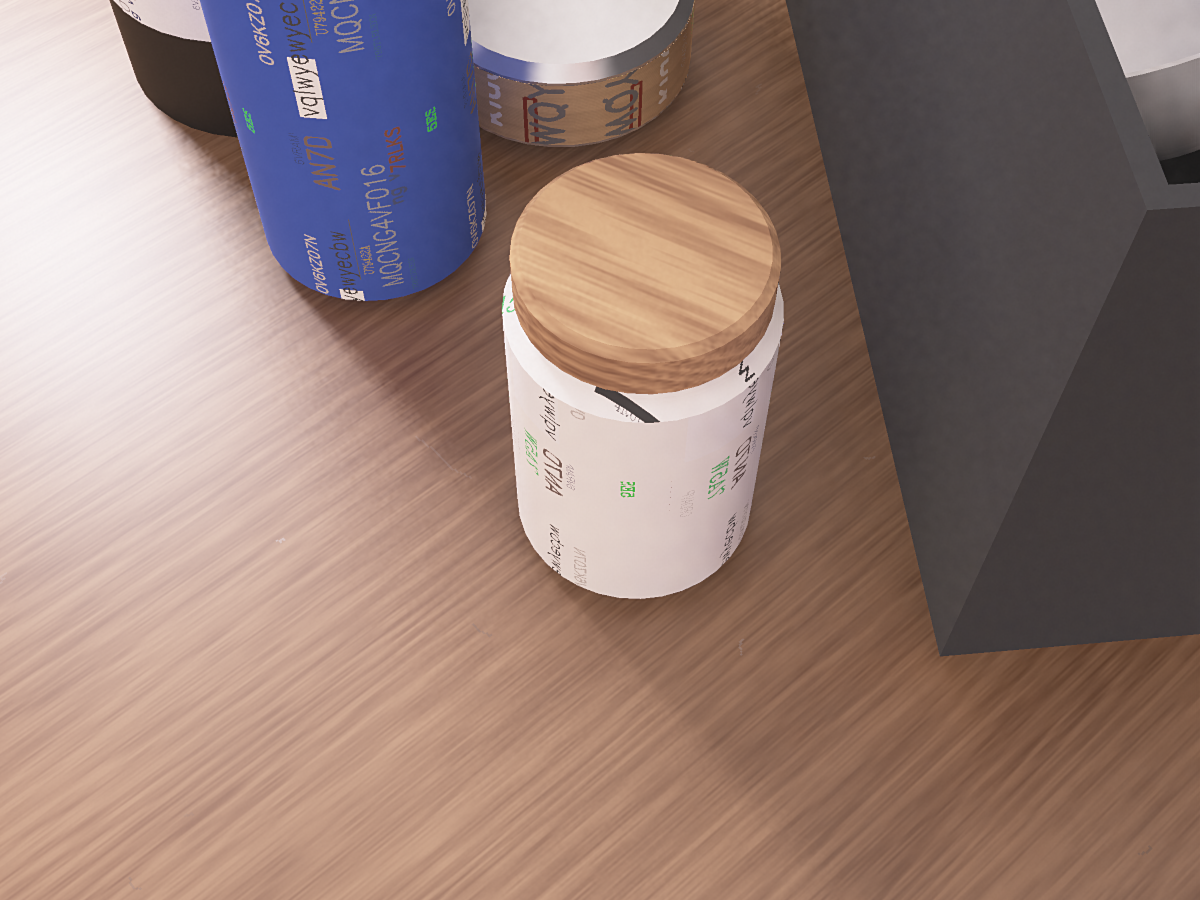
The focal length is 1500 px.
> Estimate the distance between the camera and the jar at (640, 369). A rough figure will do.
30 cm.
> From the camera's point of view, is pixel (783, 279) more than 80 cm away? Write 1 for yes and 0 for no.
0
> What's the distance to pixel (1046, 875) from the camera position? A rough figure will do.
35 cm.
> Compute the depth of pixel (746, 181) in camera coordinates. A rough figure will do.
47 cm.
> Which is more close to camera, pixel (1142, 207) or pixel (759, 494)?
Pixel (1142, 207).
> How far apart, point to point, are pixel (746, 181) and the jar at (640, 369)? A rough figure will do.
18 cm.
